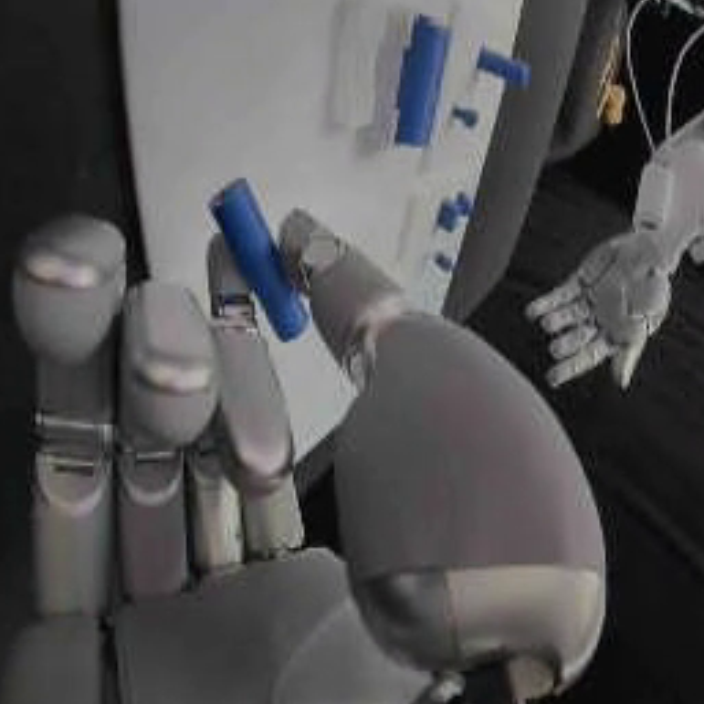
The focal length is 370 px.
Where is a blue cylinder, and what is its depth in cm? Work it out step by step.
Pixel: (423, 61)
Opposite edges: (408, 146), (431, 19)
Span in the image = sqrt((431 - 408)^2 + (146 - 19)^2) = 129 px
True span: about 6.1 cm
Distance from the camera = focal length * true span / span in the image = 370 * 6.1 / 129 = 17.5 cm
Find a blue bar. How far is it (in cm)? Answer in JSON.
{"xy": [488, 61], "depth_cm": 24.6}
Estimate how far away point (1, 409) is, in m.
0.134
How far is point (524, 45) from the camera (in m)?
0.331
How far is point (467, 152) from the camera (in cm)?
32.8
